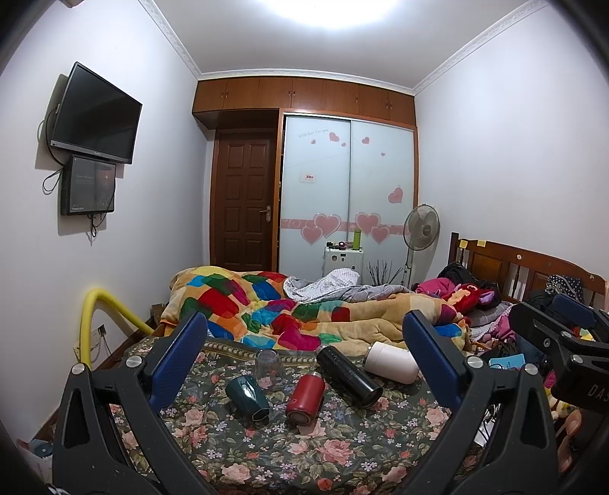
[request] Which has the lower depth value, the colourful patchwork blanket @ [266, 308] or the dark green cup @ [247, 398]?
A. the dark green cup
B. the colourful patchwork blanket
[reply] A
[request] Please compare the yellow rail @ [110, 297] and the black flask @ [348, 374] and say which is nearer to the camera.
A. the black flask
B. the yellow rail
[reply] A
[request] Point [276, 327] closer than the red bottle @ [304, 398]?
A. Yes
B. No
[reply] B
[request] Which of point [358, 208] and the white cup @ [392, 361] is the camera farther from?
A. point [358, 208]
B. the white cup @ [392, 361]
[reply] A
